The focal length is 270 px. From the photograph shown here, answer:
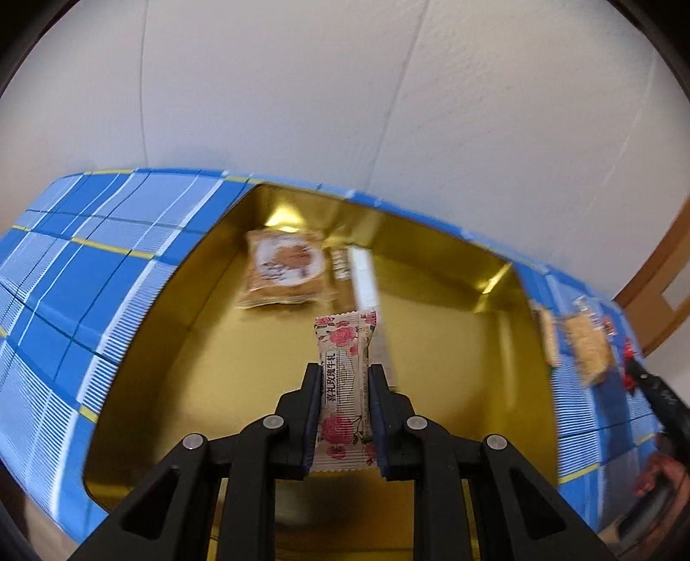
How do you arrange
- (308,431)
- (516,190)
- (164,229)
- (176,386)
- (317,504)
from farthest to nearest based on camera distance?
(516,190)
(164,229)
(176,386)
(317,504)
(308,431)

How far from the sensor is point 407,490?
5.49 inches

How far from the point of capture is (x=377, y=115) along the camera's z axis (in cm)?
27.6

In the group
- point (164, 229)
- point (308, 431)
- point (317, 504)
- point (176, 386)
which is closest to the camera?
point (308, 431)

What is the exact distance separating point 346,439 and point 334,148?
0.345m

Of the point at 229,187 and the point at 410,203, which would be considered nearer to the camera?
the point at 229,187

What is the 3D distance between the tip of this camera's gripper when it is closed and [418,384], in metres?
0.087

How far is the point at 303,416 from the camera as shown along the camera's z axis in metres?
0.081

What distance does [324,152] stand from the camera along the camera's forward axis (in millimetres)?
323

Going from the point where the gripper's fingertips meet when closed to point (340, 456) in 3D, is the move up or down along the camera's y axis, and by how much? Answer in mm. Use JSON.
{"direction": "down", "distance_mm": 26}

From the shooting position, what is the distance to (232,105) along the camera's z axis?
10.43 inches

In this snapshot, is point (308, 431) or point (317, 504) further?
point (317, 504)

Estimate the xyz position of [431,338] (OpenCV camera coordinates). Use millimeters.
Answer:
(76, 32, 219)

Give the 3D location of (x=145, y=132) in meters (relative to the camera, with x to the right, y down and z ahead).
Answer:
(-0.322, -0.276, 0.273)

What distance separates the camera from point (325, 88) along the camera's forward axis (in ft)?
0.823

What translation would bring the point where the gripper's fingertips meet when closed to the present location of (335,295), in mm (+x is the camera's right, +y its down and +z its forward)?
(-6, -39, 78)

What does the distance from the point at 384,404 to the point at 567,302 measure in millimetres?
420

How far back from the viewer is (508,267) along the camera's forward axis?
0.236 m

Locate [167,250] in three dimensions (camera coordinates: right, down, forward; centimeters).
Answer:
(-17.2, -4.9, 21.5)

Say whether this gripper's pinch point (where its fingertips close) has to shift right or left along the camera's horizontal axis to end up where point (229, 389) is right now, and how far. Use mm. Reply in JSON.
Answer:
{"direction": "left", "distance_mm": 76}

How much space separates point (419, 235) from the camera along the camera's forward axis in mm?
243

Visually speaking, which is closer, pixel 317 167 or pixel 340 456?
pixel 340 456

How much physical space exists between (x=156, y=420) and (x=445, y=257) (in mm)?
286

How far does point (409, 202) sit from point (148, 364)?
379mm

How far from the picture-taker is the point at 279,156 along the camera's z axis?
1.082ft

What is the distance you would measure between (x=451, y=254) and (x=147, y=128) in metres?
0.484

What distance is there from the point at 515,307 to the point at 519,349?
44 millimetres
